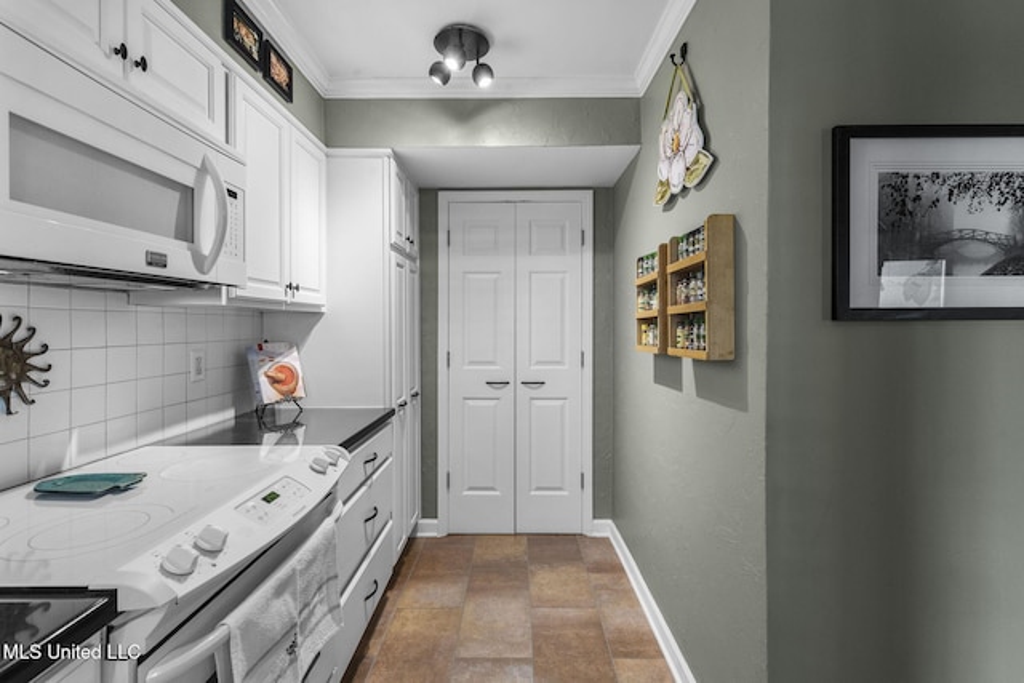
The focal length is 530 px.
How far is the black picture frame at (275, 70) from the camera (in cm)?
216.2
